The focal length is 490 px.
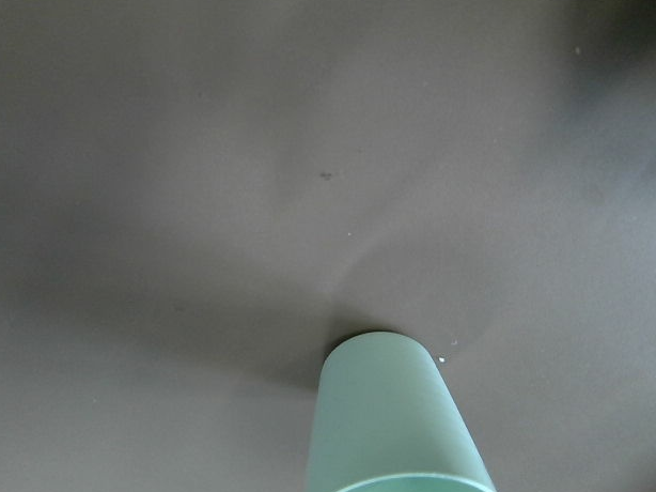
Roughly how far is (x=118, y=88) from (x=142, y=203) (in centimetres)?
4.6

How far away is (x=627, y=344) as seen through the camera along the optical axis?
0.26 m

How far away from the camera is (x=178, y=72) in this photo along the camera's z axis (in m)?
0.17

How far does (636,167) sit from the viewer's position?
20.2 centimetres

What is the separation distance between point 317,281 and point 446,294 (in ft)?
0.20

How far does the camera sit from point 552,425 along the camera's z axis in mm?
286

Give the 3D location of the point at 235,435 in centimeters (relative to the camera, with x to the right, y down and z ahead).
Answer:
(-5.2, 10.7, 27.9)

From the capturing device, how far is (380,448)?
176 millimetres

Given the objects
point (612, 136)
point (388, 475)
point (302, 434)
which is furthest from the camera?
point (302, 434)

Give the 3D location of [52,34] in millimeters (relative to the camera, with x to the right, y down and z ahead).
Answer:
(-93, -71, 167)

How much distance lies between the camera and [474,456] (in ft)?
0.61

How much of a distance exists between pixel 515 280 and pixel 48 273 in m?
0.21

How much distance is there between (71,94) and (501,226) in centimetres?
17.7

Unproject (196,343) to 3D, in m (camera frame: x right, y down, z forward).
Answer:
(-0.064, 0.048, 0.242)

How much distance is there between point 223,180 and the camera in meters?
0.20

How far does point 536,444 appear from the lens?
0.29m

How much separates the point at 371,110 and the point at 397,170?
0.03 meters

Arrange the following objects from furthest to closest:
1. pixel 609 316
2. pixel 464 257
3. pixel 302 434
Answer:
pixel 302 434 > pixel 609 316 > pixel 464 257

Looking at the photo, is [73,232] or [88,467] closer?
[73,232]

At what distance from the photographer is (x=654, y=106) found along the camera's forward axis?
0.619ft

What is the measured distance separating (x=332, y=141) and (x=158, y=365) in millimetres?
144

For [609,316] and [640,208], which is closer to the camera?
[640,208]

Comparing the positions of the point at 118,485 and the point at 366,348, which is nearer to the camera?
the point at 366,348
